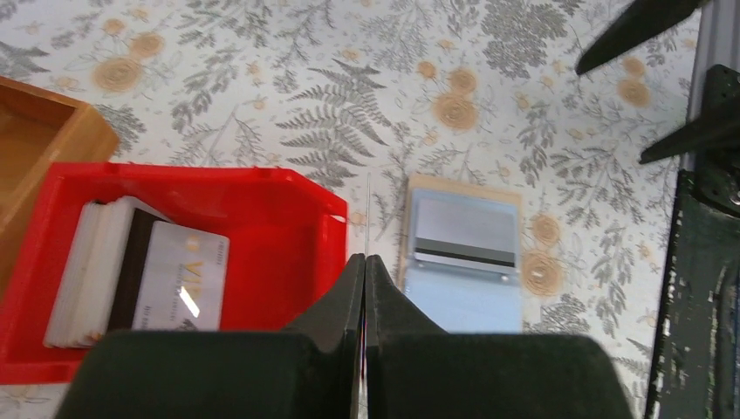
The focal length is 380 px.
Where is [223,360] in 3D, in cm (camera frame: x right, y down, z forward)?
(-1.3, 1.2, 3.1)

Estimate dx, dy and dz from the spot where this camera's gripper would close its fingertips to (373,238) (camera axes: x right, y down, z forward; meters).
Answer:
(0.003, 0.002, 0.162)

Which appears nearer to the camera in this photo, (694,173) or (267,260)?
(267,260)

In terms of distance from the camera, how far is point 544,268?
323 mm

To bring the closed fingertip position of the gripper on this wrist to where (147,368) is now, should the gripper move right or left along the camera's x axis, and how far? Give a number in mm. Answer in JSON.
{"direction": "left", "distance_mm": 17}

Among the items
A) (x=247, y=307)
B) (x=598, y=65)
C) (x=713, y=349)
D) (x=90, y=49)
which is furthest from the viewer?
(x=90, y=49)

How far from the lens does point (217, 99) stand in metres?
0.340

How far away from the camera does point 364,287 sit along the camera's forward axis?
4.19 inches

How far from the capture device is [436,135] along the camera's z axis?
14.15 inches

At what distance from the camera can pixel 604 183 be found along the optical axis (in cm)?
36.7

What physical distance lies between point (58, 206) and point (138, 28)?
230 millimetres

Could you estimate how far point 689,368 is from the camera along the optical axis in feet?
1.007

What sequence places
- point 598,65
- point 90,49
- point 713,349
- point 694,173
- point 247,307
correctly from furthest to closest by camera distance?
1. point 694,173
2. point 90,49
3. point 713,349
4. point 247,307
5. point 598,65

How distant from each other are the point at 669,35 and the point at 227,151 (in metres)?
0.550

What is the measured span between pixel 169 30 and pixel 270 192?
0.240 meters

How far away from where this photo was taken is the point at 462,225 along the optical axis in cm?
31.7

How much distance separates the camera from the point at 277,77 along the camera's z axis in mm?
359

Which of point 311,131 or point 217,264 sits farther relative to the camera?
point 311,131

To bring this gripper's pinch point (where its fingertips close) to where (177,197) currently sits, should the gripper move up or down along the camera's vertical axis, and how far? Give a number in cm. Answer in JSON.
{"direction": "up", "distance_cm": 2.9}

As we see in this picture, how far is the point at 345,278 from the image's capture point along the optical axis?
0.112m

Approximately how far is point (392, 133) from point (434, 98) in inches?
2.49

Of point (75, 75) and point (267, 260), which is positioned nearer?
point (267, 260)

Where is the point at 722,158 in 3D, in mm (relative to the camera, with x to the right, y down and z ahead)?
(366, -57, 387)

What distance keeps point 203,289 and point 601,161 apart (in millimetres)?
385

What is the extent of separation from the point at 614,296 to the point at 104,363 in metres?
0.378

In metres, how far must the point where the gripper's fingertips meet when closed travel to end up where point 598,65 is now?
0.144

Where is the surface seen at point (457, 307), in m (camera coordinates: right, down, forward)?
(0.067, 0.074, 0.293)
